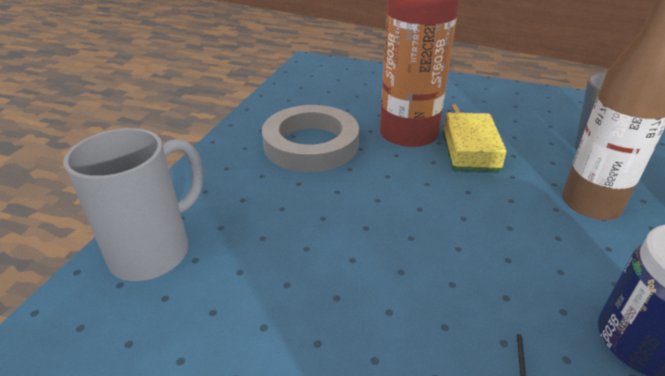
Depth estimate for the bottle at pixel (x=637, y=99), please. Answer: 376 millimetres
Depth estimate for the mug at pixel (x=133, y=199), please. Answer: 350 millimetres
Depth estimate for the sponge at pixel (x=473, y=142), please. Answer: 510 millimetres
